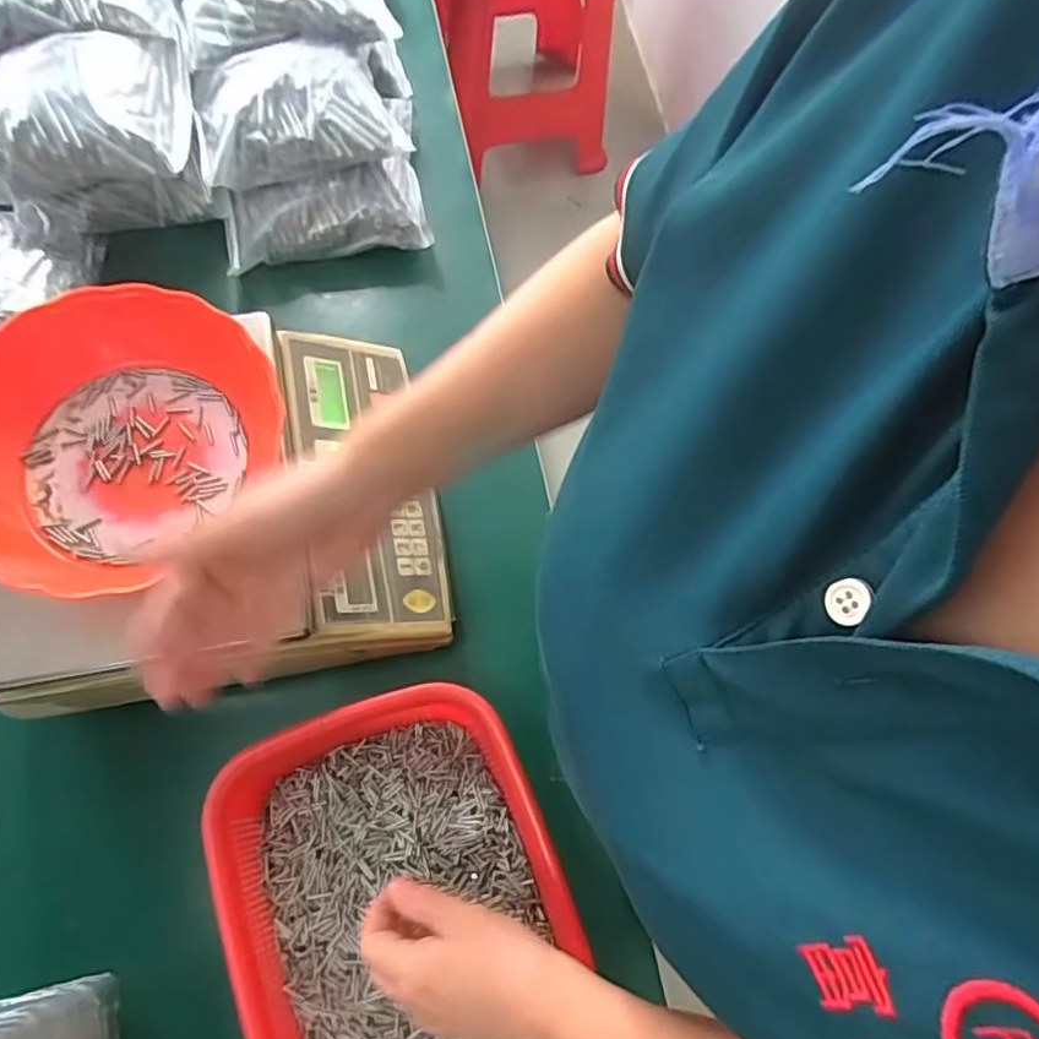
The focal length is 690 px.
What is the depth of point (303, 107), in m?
0.583
